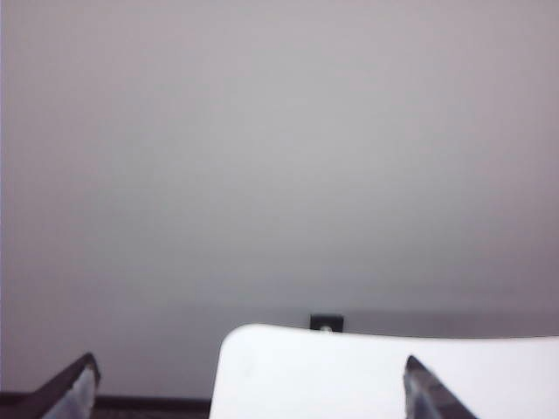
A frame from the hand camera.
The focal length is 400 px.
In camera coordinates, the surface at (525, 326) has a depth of 100.6 cm.
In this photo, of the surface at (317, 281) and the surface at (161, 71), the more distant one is the surface at (317, 281).
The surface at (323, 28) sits 71.8 cm from the camera.
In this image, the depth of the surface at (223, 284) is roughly 97.9 cm.
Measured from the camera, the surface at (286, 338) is 58.3 cm away.
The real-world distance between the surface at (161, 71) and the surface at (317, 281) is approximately 57.9 cm.
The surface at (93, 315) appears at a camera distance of 104.2 cm.
